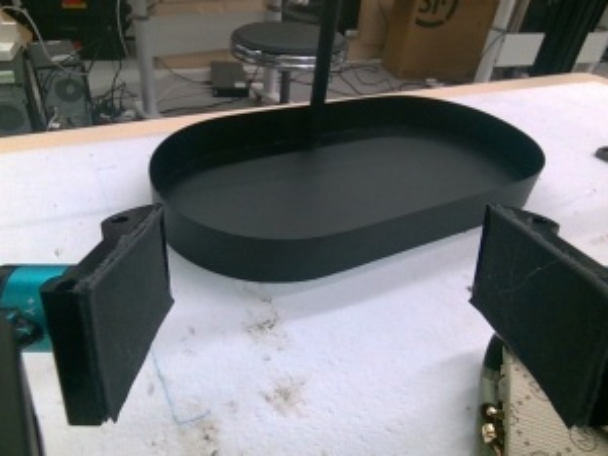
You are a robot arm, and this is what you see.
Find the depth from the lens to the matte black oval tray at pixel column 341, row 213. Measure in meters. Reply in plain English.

I'd say 0.293 m.

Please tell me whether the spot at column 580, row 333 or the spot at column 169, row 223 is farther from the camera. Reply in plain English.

The spot at column 169, row 223 sits farther back.

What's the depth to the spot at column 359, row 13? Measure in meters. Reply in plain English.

The camera is 2.646 m from the spot at column 359, row 13.

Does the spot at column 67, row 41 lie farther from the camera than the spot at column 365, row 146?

Yes

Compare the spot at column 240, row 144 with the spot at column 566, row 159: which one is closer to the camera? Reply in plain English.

Going with the spot at column 240, row 144.

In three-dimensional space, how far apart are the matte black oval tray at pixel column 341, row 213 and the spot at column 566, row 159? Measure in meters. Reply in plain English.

0.252 m or so.

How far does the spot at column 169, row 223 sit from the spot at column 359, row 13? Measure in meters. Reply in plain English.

It's about 2.763 m.

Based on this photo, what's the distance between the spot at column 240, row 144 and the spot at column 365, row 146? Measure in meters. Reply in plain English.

Close to 0.109 m.

